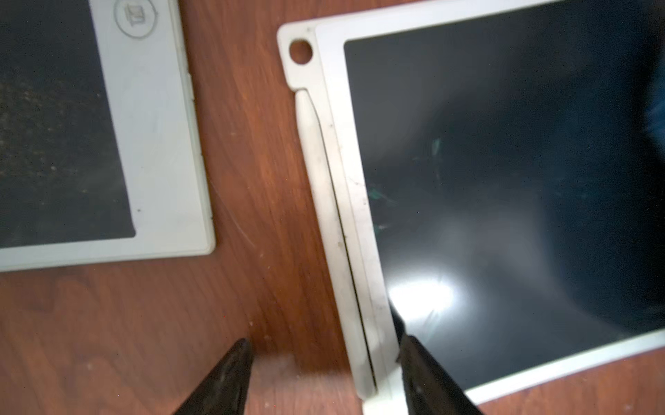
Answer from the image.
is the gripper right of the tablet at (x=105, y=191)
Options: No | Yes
Yes
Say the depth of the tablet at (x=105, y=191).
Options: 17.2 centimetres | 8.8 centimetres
8.8 centimetres
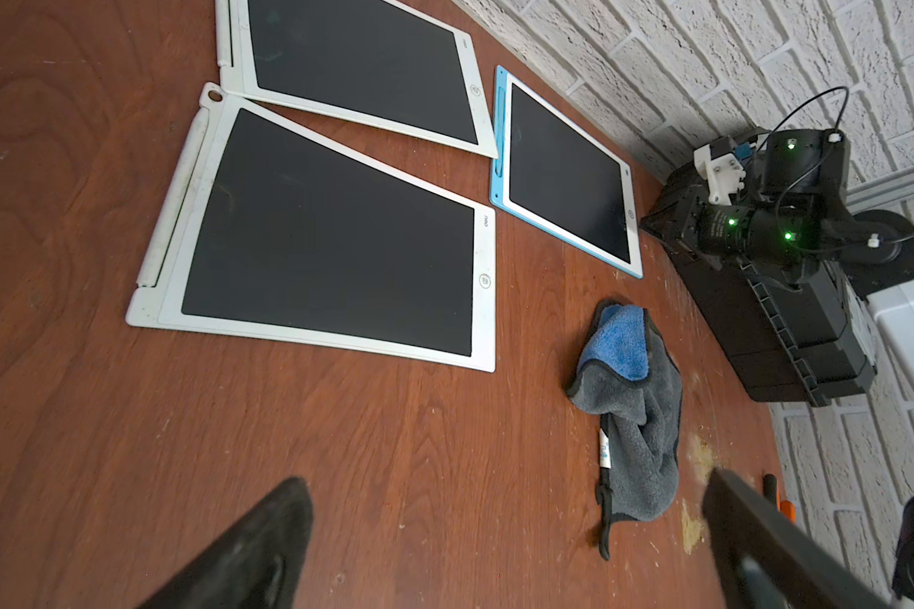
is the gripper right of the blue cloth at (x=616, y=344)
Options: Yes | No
No
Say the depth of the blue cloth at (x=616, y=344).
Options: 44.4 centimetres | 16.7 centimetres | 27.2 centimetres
44.4 centimetres
